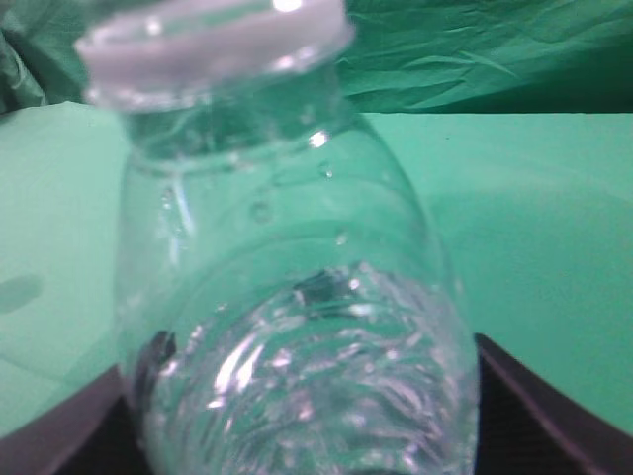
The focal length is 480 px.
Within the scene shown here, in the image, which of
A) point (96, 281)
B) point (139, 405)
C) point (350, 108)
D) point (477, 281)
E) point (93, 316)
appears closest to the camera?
point (139, 405)

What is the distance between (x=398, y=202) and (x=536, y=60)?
20.1cm

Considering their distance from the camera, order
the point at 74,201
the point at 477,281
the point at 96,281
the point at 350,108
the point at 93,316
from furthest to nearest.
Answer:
the point at 350,108 → the point at 74,201 → the point at 96,281 → the point at 93,316 → the point at 477,281

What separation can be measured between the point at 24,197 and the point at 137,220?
16.4cm

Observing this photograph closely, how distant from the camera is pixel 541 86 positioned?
0.43 m

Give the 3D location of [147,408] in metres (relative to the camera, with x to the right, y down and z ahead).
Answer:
(-0.034, 0.037, 0.096)

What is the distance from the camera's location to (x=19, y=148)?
59.9 cm

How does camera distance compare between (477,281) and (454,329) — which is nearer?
(454,329)

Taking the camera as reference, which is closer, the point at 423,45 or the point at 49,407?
the point at 49,407

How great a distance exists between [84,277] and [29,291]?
3.6 cm

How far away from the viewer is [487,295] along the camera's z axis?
9.79 inches

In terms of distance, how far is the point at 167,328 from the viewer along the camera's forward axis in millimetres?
262

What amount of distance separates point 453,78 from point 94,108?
1.637ft

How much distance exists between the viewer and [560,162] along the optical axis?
0.34 meters

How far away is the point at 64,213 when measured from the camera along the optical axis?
1.358 ft

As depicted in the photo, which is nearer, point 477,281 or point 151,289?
point 477,281

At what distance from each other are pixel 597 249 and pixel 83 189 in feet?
1.36

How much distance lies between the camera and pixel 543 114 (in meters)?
0.41

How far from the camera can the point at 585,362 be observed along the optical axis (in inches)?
8.10

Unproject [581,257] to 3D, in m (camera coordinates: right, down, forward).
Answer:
(0.138, 0.020, 0.257)

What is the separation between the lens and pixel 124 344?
0.26m

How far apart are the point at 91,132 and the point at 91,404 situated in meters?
0.58

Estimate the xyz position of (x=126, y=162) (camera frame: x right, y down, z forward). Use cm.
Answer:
(-19.0, -5.6, 48.1)
